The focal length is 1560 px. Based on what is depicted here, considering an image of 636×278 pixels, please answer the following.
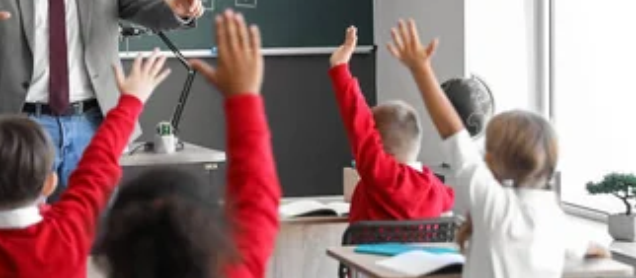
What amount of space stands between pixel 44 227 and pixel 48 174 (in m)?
0.12

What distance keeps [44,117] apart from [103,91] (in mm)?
200

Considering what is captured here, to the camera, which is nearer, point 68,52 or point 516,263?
point 516,263

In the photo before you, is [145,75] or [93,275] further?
[93,275]

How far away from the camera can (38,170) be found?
3.11 m

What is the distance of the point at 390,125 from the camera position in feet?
15.0

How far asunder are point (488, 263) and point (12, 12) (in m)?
2.04

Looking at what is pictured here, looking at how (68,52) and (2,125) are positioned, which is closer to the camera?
(2,125)

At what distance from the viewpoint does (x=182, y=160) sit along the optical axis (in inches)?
252

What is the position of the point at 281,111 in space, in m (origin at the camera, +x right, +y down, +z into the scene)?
(-0.20, -0.15, 8.40)

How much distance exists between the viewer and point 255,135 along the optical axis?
229cm

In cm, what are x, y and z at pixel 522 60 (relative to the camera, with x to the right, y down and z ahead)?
(94, -36, 719)

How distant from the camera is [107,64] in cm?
491

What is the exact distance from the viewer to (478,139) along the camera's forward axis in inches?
198

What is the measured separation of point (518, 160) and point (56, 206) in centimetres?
103

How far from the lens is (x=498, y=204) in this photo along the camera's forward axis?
346 cm

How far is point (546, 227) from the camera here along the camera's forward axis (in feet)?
11.5

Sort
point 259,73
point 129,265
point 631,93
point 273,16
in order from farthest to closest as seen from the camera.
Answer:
point 273,16 > point 631,93 > point 259,73 > point 129,265

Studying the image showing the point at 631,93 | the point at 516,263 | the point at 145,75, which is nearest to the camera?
the point at 145,75

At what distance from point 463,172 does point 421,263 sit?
1.64 ft

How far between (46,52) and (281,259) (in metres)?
1.21

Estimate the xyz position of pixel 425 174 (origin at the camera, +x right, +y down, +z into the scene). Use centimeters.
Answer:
(31, 10, 456)

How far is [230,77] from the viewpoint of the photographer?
2.26 meters
